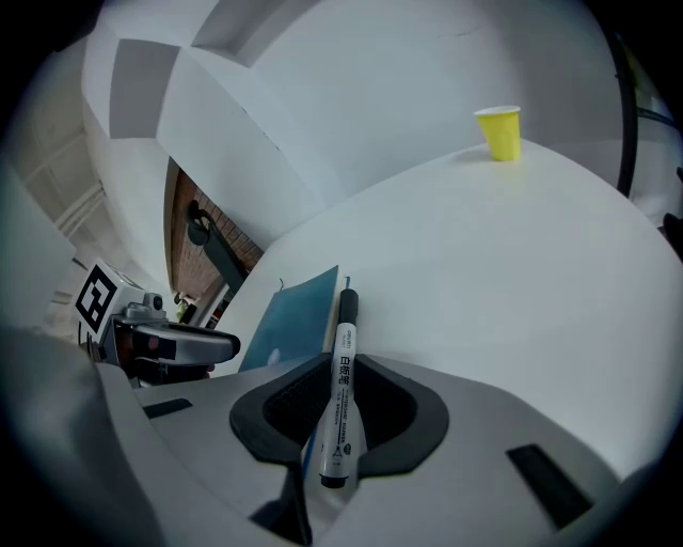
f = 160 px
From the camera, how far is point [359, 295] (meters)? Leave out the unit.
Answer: 0.162
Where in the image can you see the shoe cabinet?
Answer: not found
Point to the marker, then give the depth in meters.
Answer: [345, 325], 0.127 meters
